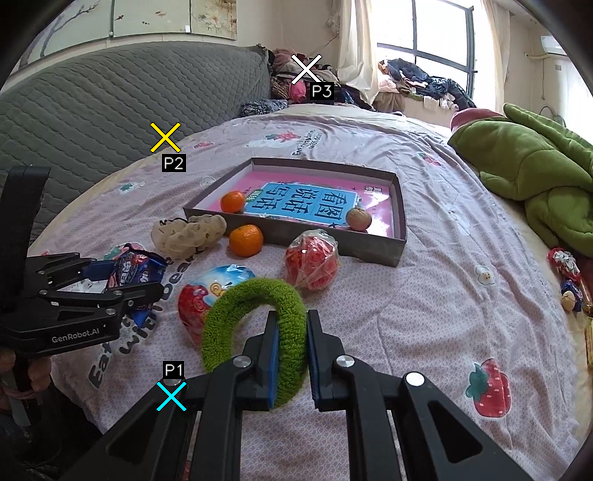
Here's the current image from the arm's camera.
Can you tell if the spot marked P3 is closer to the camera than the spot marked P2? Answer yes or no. No
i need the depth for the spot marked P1 Approximately 0.054 m
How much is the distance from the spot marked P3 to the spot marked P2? Approximately 1.547 m
